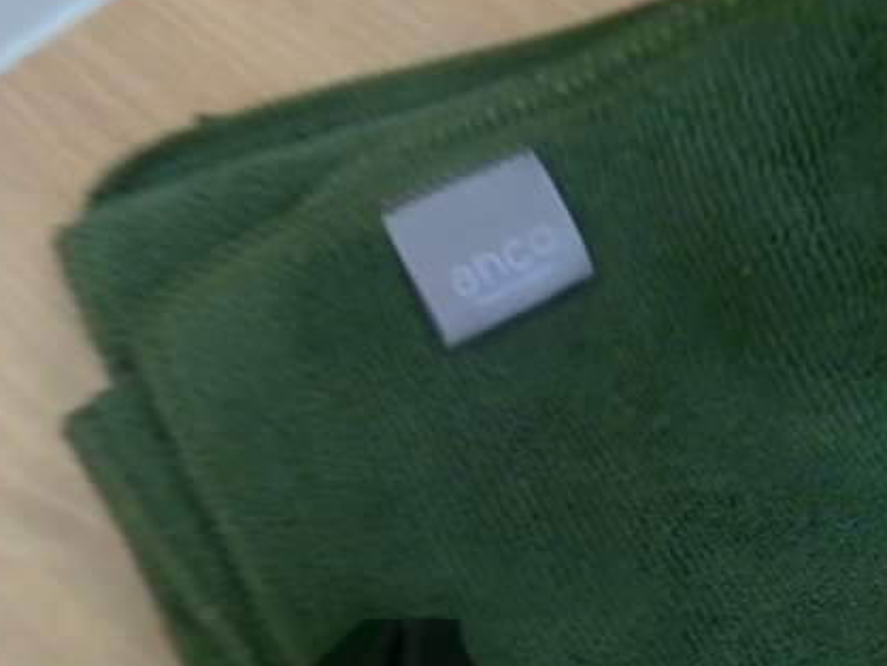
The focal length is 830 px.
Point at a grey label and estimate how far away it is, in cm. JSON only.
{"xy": [490, 245], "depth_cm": 15.3}
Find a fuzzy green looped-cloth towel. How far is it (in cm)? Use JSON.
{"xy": [783, 518], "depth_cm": 15.8}
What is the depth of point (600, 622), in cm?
15.0
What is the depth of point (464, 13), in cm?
18.3
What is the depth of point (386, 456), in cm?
15.3
